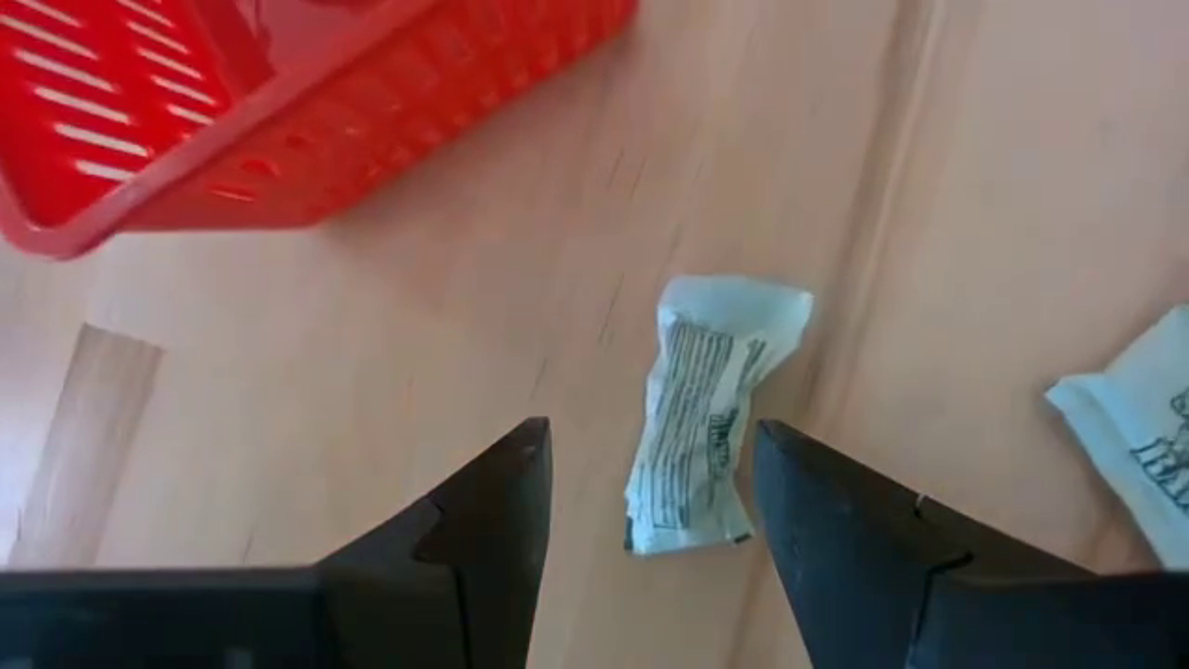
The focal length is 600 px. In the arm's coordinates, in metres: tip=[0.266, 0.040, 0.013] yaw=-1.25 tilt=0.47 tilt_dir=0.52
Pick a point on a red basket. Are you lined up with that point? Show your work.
Red basket: pixel (303, 121)
Where the gripper would land: (656, 441)
Error right in the image ≈ -0.047 m
Error up in the image ≈ 0.046 m
Image right, in the arm's axes = (cos(yaw), sin(yaw)) = (cos(-1.25), sin(-1.25)) = (0.315, -0.949)
Image up, in the arm's axes = (-sin(yaw), cos(yaw)) = (0.949, 0.315)
Move = error right × image right + error up × image up = -0.047 × (0.315, -0.949) + 0.046 × (0.949, 0.315) = (0.029, 0.059) m
Goal = tip + move = (0.266, 0.040) + (0.029, 0.059) = (0.295, 0.099) m
Distance to move = √(0.029² + 0.059²) = 0.066 m
Lined up (within 0.02 m)? 0.066 ≥ 0.02, so no
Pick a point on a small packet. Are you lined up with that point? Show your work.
Small packet: pixel (732, 318)
Where the gripper would land: (656, 441)
Error right in the image ≈ 0.015 m
Error up in the image ≈ 0.024 m
Image right, in the arm's axes = (cos(yaw), sin(yaw)) = (cos(-1.25), sin(-1.25)) = (0.315, -0.949)
Image up, in the arm's axes = (-sin(yaw), cos(yaw)) = (0.949, 0.315)
Move = error right × image right + error up × image up = 0.015 × (0.315, -0.949) + 0.024 × (0.949, 0.315) = (0.028, -0.007) m
Goal = tip + move = (0.266, 0.040) + (0.028, -0.007) = (0.294, 0.033) m
Distance to move = √(0.028² + (-0.007)²) = 0.029 m
Lined up (within 0.02 m)? 0.029 ≥ 0.02, so no
